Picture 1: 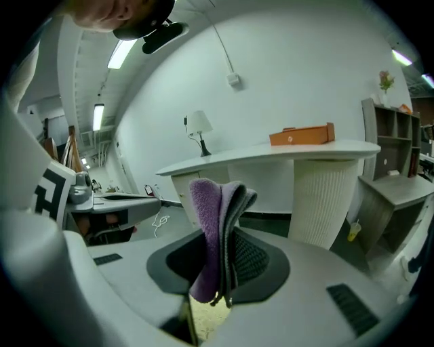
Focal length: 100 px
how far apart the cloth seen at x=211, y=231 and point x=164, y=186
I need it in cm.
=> 185.6 cm.
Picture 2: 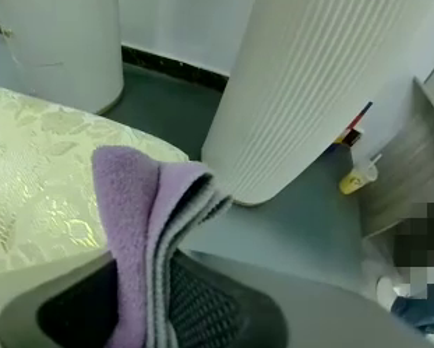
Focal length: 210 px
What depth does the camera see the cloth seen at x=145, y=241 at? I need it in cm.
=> 9.3 cm.
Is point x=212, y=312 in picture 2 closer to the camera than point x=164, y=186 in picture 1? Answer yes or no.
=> Yes.
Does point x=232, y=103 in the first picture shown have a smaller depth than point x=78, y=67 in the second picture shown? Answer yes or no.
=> No.
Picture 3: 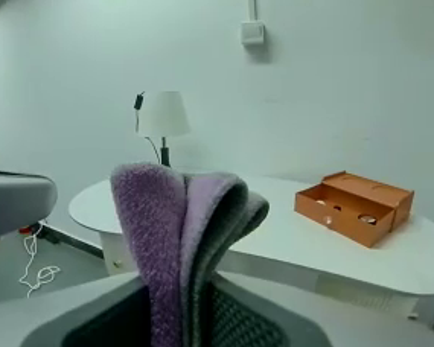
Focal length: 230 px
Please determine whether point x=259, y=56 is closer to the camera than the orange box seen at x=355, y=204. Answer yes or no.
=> No.
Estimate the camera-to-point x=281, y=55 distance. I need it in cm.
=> 83.2 cm.
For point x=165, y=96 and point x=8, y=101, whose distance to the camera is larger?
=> Point x=8, y=101.
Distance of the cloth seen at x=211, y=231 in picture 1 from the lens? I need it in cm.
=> 8.8 cm.
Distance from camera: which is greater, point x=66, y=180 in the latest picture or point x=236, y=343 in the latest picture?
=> Point x=66, y=180 in the latest picture.
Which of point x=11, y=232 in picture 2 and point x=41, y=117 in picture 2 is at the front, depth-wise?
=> Point x=11, y=232 in picture 2.
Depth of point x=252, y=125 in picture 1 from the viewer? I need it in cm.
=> 74.1 cm.
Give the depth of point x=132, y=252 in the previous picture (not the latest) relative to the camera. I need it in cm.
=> 8.8 cm.
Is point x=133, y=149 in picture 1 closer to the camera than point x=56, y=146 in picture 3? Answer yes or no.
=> No.
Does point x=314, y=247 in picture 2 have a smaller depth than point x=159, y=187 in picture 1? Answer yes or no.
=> Yes.
